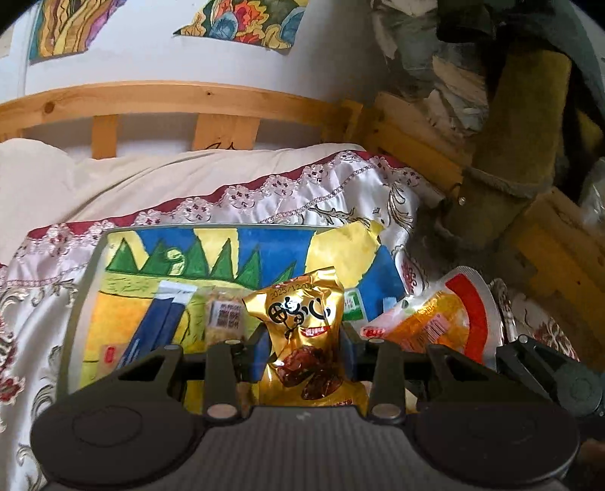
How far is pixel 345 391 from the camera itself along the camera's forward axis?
0.140 m

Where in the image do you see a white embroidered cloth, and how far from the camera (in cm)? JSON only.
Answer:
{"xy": [265, 196], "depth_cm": 40.2}

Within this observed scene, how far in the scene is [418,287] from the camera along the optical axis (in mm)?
351

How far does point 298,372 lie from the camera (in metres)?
0.143

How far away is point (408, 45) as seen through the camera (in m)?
0.349

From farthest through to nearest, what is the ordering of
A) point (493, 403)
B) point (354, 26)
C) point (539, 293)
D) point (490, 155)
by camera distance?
point (354, 26)
point (539, 293)
point (490, 155)
point (493, 403)

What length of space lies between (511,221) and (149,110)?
55.8 centimetres

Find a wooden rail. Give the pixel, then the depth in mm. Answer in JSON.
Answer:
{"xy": [170, 102], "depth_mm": 369}

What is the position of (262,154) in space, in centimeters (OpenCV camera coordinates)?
(-7.4, -18.6, 45.4)

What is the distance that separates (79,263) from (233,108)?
0.356m

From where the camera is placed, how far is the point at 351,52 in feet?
1.632

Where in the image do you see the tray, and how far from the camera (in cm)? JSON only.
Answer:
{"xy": [81, 298], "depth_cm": 22.2}

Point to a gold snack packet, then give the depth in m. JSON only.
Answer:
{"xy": [303, 332], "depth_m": 0.150}

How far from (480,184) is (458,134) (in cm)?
17.0

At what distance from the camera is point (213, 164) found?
0.404 m

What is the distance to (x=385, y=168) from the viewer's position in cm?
43.5

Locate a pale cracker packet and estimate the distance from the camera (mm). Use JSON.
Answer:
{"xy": [223, 315], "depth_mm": 233}

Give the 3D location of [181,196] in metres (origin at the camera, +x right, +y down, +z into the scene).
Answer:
(-0.175, -0.093, 0.363)

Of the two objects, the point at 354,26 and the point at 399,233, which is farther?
the point at 354,26

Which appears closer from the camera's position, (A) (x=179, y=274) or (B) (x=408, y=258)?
(A) (x=179, y=274)

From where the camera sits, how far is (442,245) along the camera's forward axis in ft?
1.038

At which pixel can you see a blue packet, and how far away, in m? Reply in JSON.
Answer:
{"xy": [159, 325], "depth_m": 0.229}

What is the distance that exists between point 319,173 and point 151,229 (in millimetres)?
278
